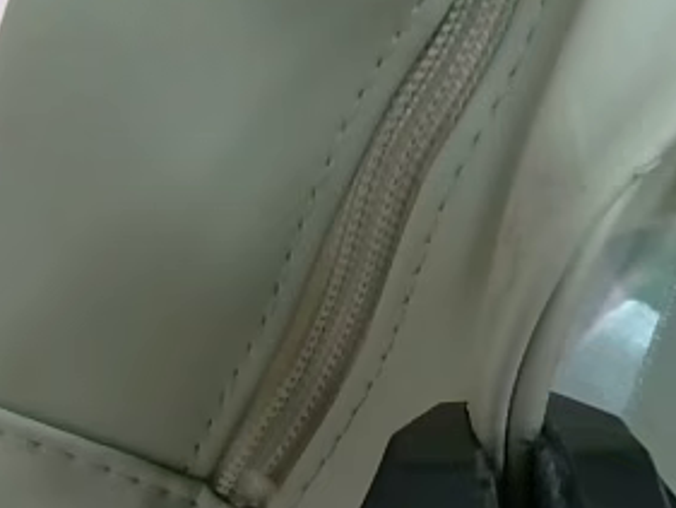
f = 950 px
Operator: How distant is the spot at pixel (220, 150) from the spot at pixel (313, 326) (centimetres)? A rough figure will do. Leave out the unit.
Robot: 2
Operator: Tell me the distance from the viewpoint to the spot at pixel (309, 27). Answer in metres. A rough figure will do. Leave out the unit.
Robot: 0.11
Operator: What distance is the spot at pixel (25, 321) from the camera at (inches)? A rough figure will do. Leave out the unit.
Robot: 5
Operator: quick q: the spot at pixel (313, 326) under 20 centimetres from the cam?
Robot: yes
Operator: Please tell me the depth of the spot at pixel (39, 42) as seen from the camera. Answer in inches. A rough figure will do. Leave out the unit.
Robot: 5
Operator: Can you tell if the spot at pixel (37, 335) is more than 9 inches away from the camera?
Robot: no
